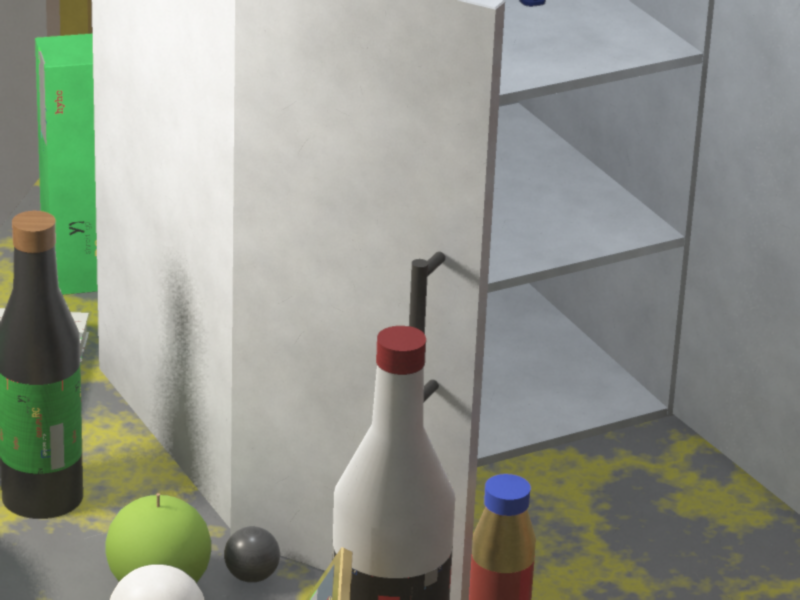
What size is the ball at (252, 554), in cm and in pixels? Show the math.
Real size ≈ 3.9 cm
Edge pixels: (252, 526), (252, 582)
Apparent size = 582 - 526 = 56 px
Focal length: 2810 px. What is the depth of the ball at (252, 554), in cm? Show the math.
Depth = focal length × real size / apparent size = 2810 × 3.9 / 56 = 195.7 cm
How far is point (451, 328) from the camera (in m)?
1.854
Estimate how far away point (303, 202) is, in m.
1.866
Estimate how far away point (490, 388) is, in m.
2.213
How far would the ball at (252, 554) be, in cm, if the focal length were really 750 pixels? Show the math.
Depth = focal length × real size / apparent size = 750 × 3.9 / 56 = 52.2 cm
